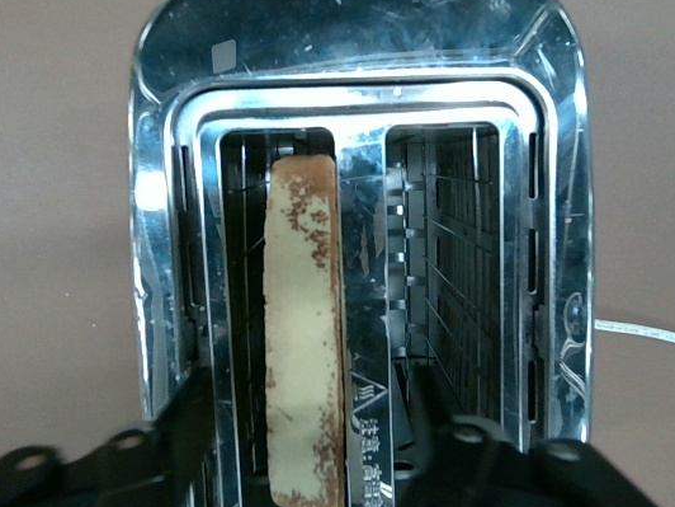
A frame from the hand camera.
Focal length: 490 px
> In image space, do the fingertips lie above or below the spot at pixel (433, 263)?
below
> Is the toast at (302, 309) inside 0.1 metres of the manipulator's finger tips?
yes
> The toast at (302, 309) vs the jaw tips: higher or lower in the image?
higher
